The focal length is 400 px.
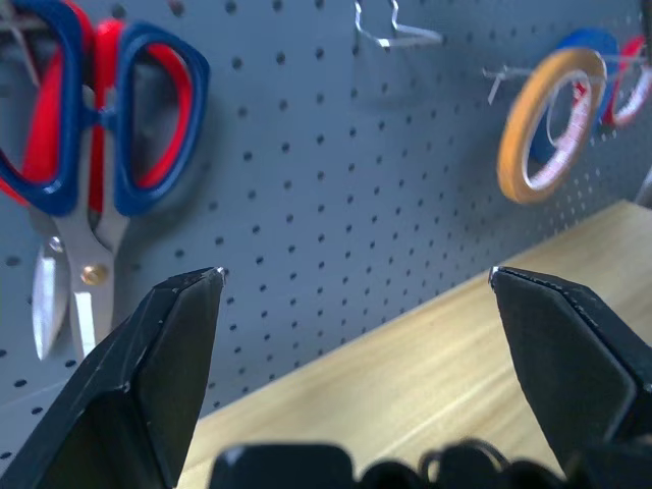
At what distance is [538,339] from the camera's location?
0.09 meters

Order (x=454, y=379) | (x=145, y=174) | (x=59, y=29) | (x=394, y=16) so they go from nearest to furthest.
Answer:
(x=59, y=29) → (x=145, y=174) → (x=394, y=16) → (x=454, y=379)

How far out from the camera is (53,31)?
0.441ft

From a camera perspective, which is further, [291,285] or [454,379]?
[454,379]

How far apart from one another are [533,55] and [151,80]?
0.29 m

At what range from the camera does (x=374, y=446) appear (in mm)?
294

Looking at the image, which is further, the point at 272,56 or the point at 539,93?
the point at 539,93

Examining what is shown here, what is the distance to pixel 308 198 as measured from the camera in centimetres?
26.2

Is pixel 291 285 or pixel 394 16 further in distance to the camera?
pixel 291 285

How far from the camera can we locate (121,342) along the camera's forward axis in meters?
0.07

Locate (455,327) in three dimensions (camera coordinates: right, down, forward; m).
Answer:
(0.126, 0.076, 0.385)

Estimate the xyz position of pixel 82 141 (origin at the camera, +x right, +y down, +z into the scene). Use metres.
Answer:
(-0.095, -0.042, 0.156)

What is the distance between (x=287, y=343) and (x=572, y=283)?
26.4 cm

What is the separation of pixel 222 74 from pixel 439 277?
0.954 feet

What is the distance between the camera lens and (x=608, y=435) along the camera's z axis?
66 millimetres

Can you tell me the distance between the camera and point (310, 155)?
24.6 cm

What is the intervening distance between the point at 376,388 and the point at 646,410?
0.945ft

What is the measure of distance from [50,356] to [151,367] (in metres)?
0.20

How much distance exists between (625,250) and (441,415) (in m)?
0.35

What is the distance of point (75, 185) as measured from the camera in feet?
0.53

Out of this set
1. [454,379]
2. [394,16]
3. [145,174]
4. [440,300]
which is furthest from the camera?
[440,300]

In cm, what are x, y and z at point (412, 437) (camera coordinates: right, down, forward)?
(6.5, 14.1, 29.9)

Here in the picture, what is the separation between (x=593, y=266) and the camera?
0.46 m
